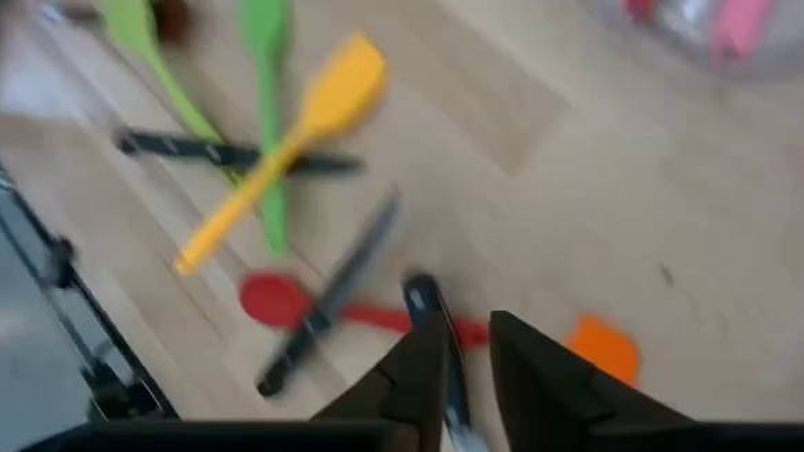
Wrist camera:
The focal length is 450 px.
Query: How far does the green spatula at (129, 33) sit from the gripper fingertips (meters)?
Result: 0.414
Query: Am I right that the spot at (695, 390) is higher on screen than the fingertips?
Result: No.
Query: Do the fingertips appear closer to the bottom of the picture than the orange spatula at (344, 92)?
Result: Yes.
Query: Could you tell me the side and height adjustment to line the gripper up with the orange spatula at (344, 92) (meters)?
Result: left by 0.061, then up by 0.051
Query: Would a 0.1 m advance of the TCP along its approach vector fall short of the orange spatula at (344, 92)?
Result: Yes.
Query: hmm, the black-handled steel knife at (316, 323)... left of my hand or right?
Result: left
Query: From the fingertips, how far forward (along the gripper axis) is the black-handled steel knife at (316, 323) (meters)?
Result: 0.166
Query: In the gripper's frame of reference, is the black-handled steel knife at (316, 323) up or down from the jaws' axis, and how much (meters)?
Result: down by 0.094
